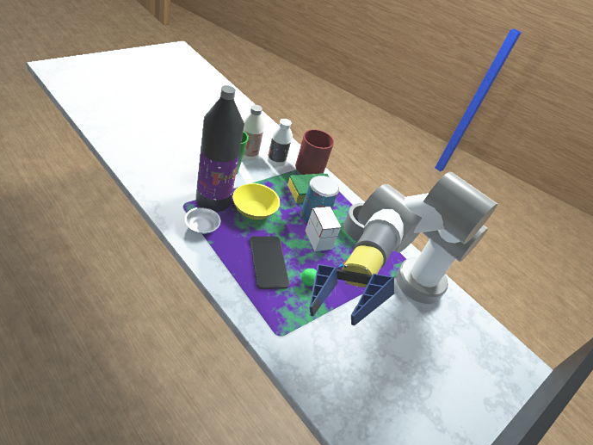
the ball at pixel x=308, y=277 depth	1037 millimetres
d(the bottle at pixel x=253, y=132, the ball at pixel x=308, y=277)	449 millimetres
the bottle at pixel x=253, y=132 depth (from camera)	1267 millimetres
depth separation the bowl at pixel x=256, y=200 to the spot at pixel x=116, y=347	612 millimetres
